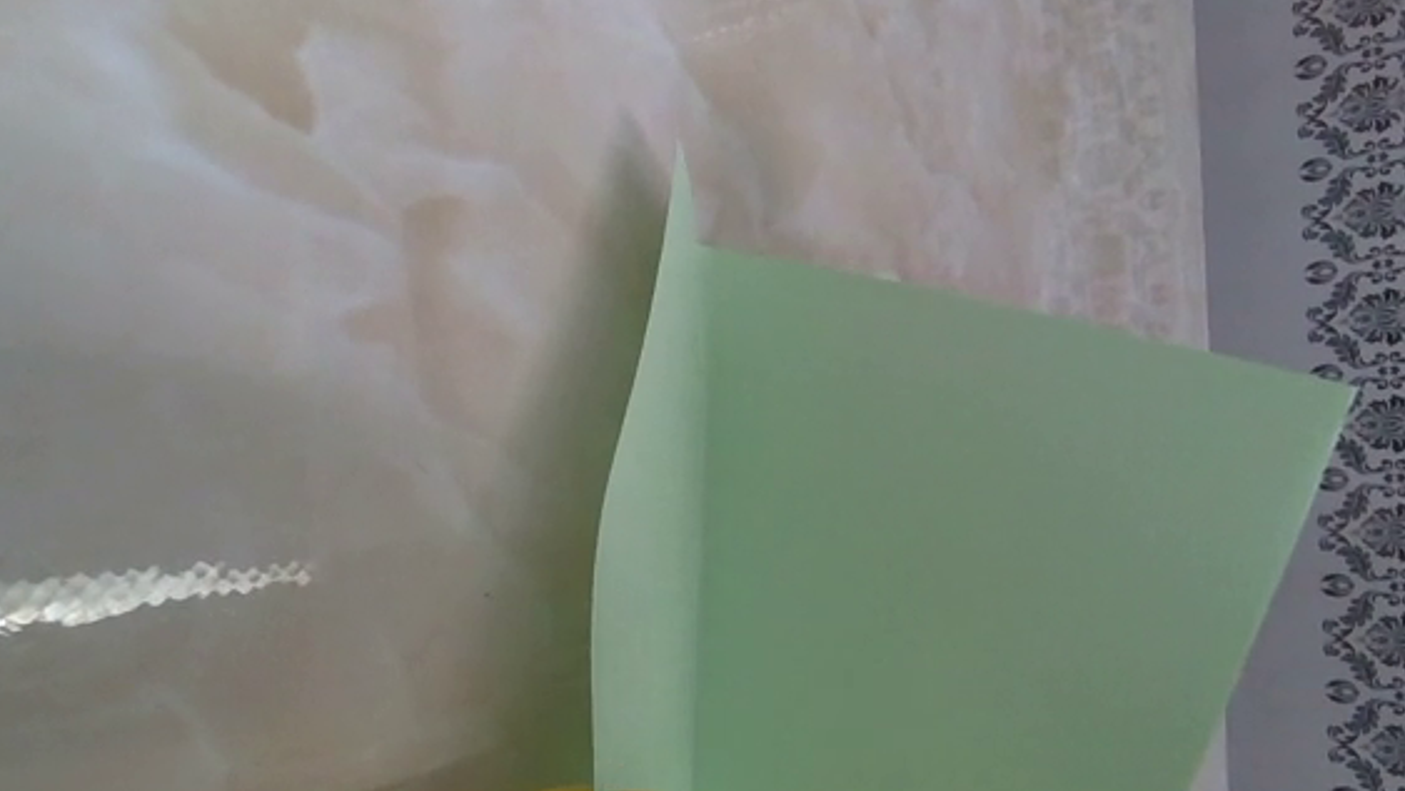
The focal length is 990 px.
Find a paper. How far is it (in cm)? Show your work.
Location: (944, 555)
Edge pixels: (607, 503), (1222, 703)
Size in the image = √((1222 - 607)² + (703 - 503)²) = 647 px
Actual size ≈ 7.7 cm
Depth = focal length × actual size / size in the image = 990 × 7.7 / 647 = 11.8 cm
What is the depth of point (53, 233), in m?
0.070
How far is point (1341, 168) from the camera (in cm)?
54.6
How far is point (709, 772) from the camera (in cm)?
12.3
